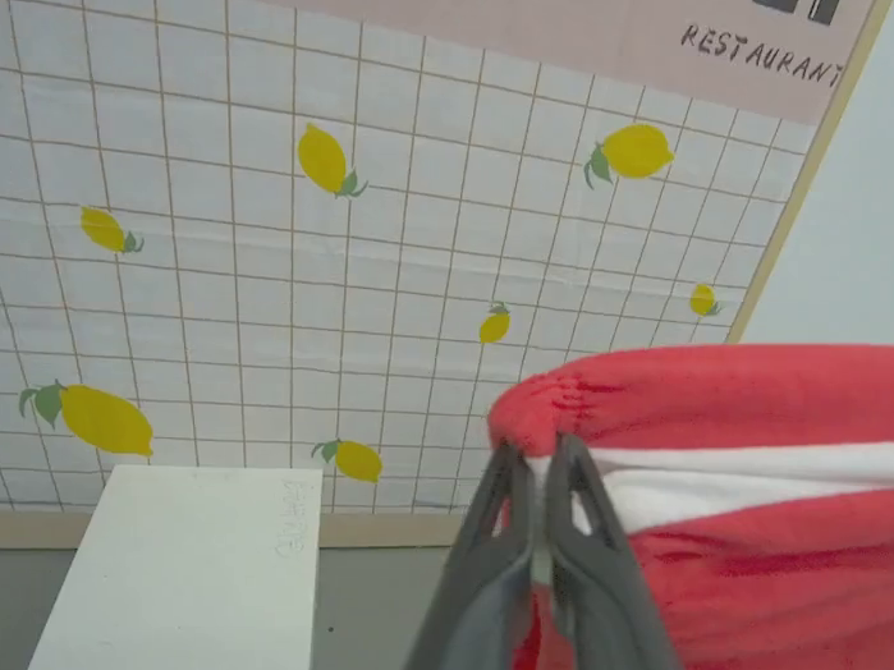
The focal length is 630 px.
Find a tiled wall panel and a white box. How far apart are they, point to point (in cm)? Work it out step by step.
Tiled wall panel: pixel (214, 293), depth ≈ 58.4 cm
White box: pixel (174, 602), depth ≈ 56.6 cm
Difference across the image ≈ 28.8 cm
Depth difference = 58.4 - 56.6 = 1.8 cm
Total distance = √(difference across the image² + depth difference²) = √(28.8² + 1.8²) = 28.9 cm
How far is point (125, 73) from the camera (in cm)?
46.6
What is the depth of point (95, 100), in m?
0.473
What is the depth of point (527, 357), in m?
0.701
